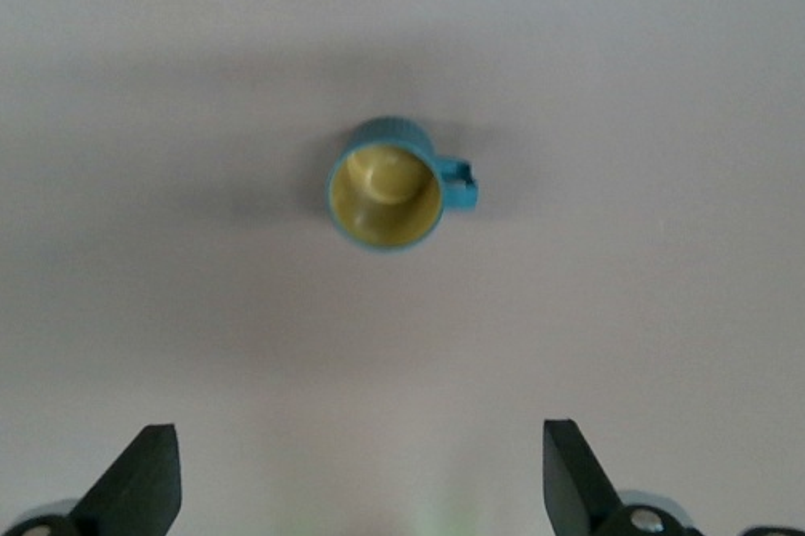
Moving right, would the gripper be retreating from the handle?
nope
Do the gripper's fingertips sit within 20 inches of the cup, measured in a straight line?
yep
